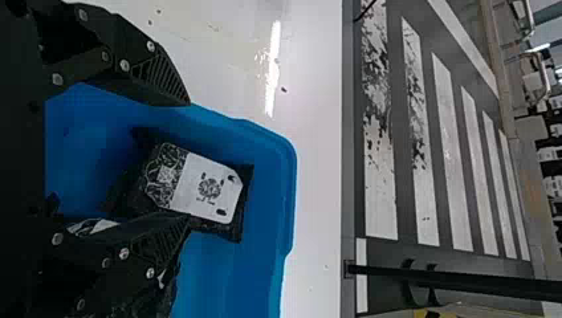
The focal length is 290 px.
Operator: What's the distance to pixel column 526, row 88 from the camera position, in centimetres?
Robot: I'd estimate 608.0 cm.
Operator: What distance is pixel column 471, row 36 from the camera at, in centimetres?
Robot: Its depth is about 489.5 cm.
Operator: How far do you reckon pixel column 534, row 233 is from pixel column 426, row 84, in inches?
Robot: I'd say 151.0 in.
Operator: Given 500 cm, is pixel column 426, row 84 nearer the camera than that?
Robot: Yes.
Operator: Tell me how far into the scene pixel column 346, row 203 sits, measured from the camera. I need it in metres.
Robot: It's 1.717 m away.
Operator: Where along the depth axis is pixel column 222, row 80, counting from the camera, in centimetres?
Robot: Close to 36.6 cm.
